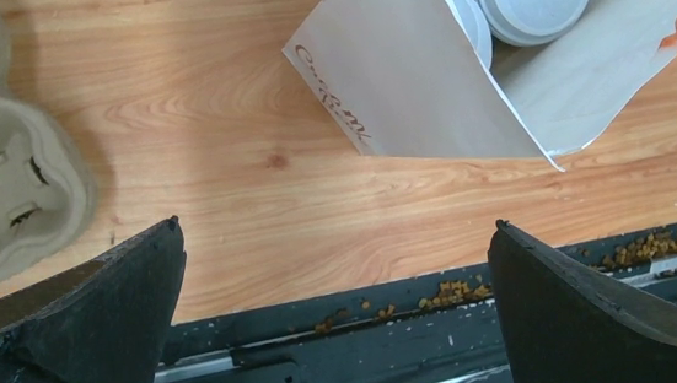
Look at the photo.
Say the depth of the point at (371, 86).
Answer:
0.303 meters
Say the depth of the point at (53, 123).
Answer:
0.333 meters
Say the depth of the point at (402, 284).
Answer:
0.479 meters
Say the depth of the point at (248, 3).
Answer:
0.419 meters
Say the depth of the point at (192, 64).
Answer:
0.412 meters
Say the depth of the point at (656, 255).
Answer:
0.540 meters
How far are the point at (371, 86) and the point at (656, 255) from each other?
Answer:
0.406 meters
